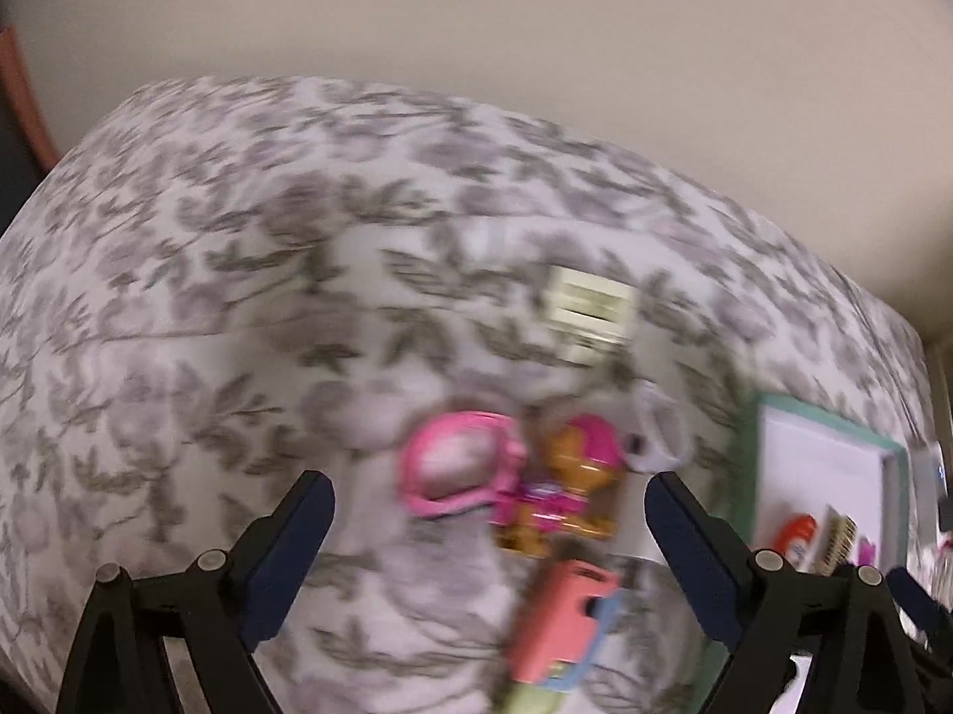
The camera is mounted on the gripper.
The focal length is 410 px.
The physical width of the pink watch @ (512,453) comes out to 6.4 centimetres.
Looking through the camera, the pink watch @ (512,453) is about 20.5 centimetres away.
